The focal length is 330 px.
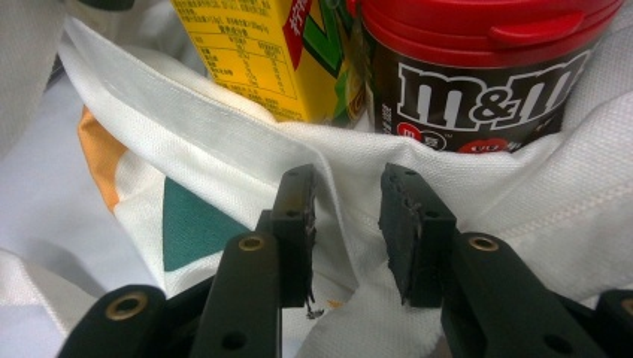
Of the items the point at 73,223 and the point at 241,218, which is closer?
the point at 241,218

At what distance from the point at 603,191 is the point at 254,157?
0.087 metres

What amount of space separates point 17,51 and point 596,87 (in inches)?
6.17

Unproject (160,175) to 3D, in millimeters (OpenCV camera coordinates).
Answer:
(-67, -2, 141)

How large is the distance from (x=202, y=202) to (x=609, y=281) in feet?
0.373

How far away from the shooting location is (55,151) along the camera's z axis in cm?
18.1

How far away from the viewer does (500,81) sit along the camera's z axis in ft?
0.249

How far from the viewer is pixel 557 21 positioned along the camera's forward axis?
63 mm

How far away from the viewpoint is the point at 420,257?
66 mm

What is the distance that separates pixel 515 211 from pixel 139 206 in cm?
13.4

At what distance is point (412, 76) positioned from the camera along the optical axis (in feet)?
0.278

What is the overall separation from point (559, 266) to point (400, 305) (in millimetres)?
39

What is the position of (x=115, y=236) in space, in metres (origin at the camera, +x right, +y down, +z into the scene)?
(-0.086, 0.024, 0.138)

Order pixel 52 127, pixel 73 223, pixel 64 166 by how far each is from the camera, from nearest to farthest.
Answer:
1. pixel 73 223
2. pixel 64 166
3. pixel 52 127

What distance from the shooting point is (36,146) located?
18.7 cm

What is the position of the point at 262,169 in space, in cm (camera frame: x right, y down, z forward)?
(-1.7, -0.3, 10.3)

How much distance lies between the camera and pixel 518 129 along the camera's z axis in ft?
0.294

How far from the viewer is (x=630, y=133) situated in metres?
0.068

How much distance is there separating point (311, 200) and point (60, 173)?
16.2 centimetres

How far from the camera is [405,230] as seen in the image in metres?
0.071

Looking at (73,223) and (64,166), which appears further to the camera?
(64,166)

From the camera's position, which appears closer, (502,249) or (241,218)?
(502,249)

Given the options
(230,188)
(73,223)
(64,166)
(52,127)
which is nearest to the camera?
(230,188)
